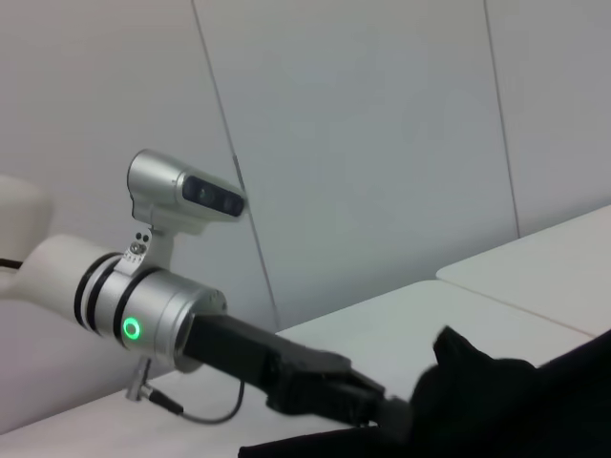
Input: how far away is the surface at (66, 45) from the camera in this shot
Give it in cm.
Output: 65.8
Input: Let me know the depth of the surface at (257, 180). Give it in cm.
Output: 75.8
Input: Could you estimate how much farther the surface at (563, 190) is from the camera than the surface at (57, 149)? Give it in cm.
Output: 24.1
